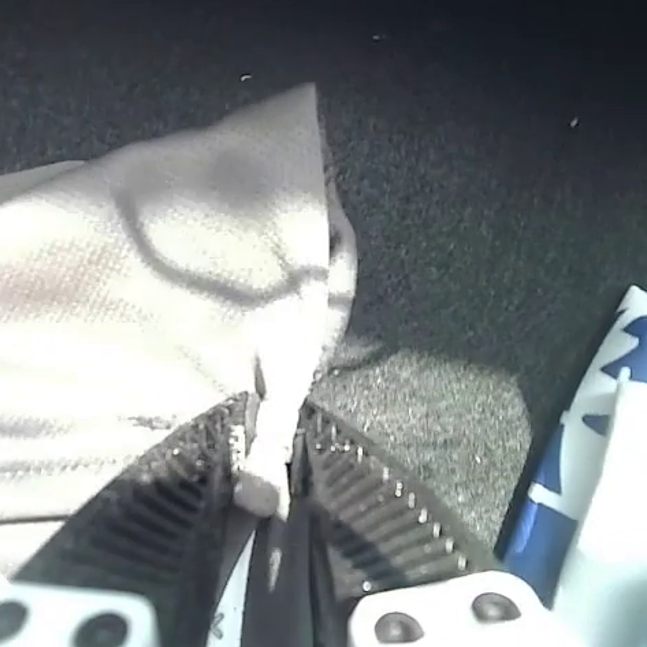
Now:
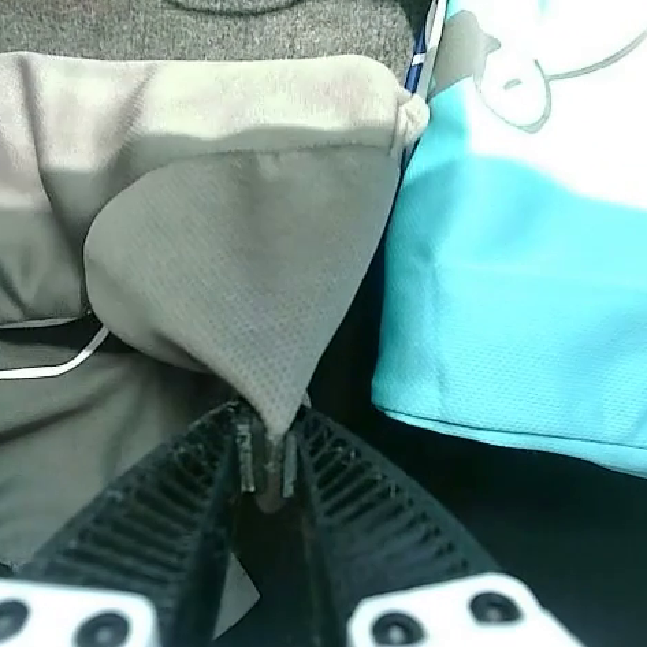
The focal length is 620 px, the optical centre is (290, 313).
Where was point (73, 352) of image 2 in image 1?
out of view
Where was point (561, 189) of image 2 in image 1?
out of view
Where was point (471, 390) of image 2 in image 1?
out of view
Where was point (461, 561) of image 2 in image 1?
on the gripper
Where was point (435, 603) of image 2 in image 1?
on the gripper
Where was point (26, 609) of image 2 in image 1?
on the gripper
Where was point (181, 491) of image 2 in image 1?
on the gripper
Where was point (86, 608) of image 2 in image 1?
on the gripper
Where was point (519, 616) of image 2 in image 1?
on the gripper
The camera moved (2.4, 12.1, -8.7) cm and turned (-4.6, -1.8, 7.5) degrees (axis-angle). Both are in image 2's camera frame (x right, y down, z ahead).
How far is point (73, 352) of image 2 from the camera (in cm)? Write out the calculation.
In image 1: out of view, so can't triangulate
Depth ≈ 22.0 cm
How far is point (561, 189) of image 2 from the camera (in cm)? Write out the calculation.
In image 1: out of view, so can't triangulate
Depth ≈ 18.0 cm
